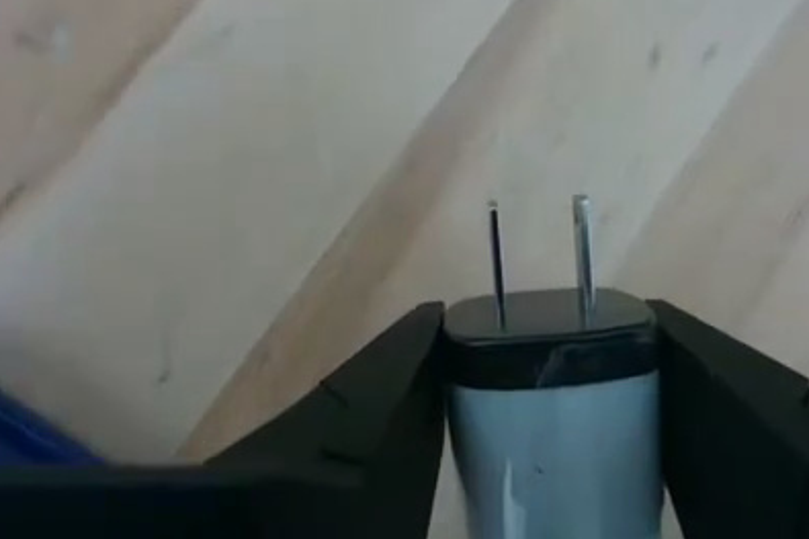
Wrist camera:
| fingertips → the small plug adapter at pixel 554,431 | 2.8 centimetres. |
